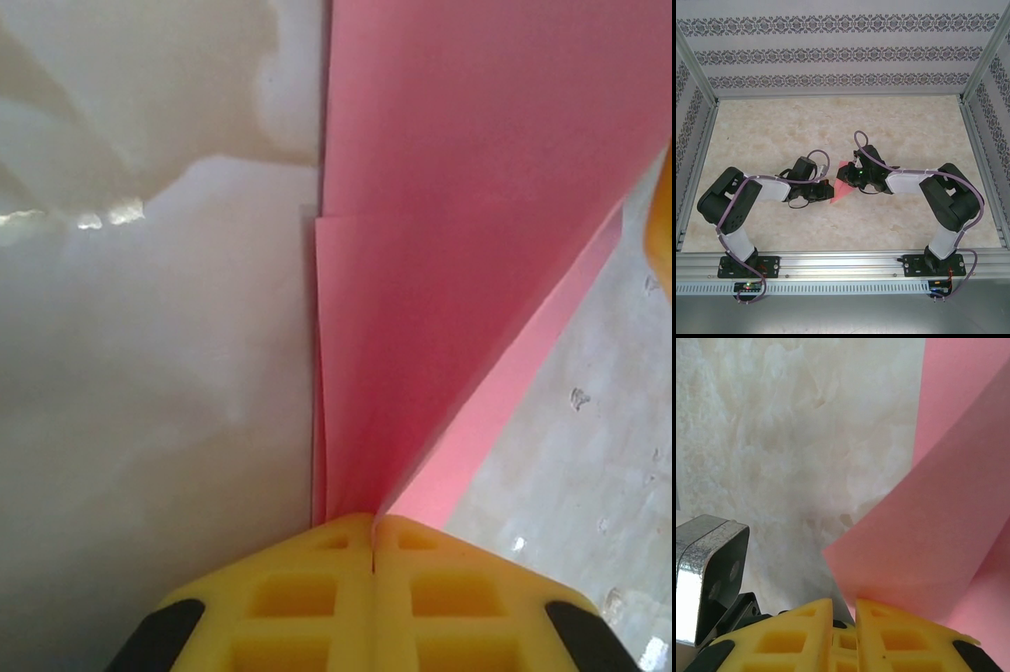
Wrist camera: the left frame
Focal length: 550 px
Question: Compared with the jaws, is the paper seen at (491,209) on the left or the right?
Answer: My answer: right.

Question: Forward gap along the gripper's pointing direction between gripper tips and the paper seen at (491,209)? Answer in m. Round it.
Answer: Roughly 0.02 metres ahead of the tips.

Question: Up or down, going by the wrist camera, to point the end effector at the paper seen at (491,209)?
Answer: Up, in the camera frame.

